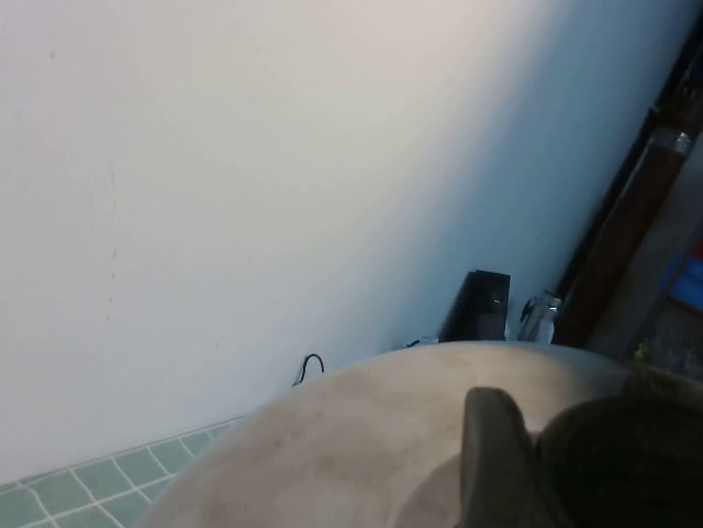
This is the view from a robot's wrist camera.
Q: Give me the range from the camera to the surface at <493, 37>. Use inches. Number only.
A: 26.2
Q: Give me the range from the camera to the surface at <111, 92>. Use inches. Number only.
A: 15.7
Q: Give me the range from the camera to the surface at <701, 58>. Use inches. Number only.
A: 42.3
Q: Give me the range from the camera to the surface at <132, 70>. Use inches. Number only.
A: 15.8
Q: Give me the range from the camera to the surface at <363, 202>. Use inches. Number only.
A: 25.3
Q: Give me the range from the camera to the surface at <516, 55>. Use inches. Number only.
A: 28.1
